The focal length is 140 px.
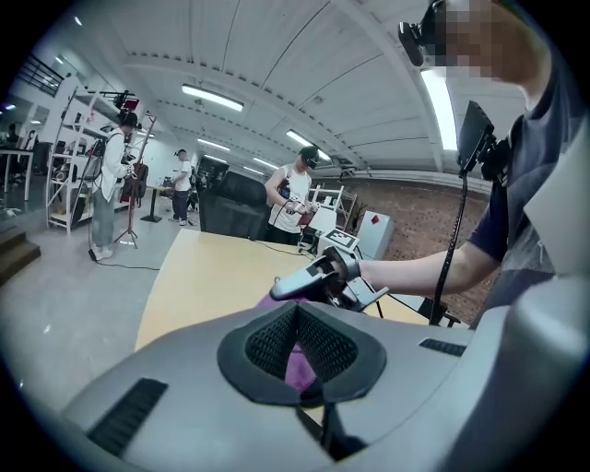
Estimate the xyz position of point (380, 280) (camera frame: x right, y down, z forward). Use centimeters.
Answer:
(16.2, 8.9, 23.5)

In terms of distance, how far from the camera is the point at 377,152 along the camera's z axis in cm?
260.5

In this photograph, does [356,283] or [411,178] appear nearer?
[356,283]

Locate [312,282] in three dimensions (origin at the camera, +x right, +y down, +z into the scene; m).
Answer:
(0.026, 0.071, 0.197)

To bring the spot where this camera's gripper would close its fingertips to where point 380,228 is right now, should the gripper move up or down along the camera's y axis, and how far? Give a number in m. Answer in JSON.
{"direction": "up", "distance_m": 0.165}

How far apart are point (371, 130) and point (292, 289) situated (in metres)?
3.041

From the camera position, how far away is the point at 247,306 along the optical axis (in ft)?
1.091

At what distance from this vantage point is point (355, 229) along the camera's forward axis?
11.177 ft

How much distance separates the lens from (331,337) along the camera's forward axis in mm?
70

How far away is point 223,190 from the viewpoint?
78.8 centimetres

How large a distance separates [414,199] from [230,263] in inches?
135.33

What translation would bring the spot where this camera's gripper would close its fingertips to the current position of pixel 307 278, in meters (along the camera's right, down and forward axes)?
(0.010, 0.012, 0.088)

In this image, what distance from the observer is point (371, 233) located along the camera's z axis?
2.530m

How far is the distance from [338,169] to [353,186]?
0.673m

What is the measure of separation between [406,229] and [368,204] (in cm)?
115.1

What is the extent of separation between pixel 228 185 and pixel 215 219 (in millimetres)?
229

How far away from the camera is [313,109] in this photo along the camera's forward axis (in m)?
1.992

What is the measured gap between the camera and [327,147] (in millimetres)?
3125

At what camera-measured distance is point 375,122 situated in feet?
5.792

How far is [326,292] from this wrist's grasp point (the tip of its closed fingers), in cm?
12.6

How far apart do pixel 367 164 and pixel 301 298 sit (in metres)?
4.207

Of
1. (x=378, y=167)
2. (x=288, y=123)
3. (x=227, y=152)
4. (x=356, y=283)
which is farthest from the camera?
(x=227, y=152)

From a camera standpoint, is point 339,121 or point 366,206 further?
point 366,206

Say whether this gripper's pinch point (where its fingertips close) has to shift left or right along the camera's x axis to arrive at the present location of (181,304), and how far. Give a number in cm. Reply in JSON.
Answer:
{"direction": "left", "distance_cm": 26.9}

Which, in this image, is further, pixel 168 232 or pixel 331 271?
pixel 168 232

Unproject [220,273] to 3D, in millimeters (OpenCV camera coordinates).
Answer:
(-254, 134, 433)

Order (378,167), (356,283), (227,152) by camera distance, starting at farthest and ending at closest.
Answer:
1. (227,152)
2. (378,167)
3. (356,283)
